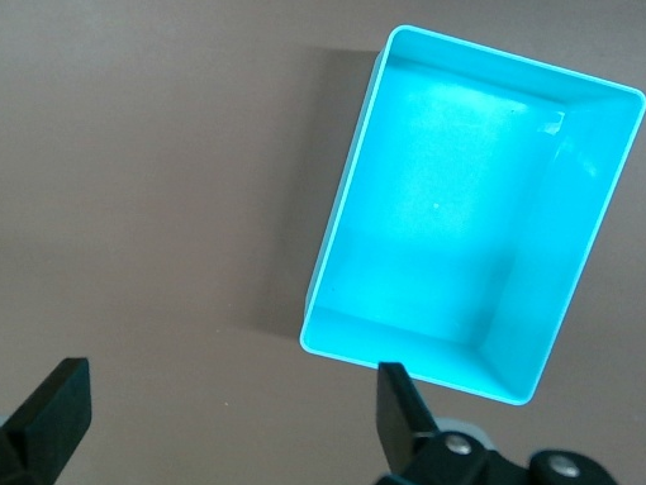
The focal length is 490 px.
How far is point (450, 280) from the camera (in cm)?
56.5
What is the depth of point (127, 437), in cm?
61.1
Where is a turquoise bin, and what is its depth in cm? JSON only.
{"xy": [488, 155], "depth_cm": 54.3}
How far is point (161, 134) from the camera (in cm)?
55.0
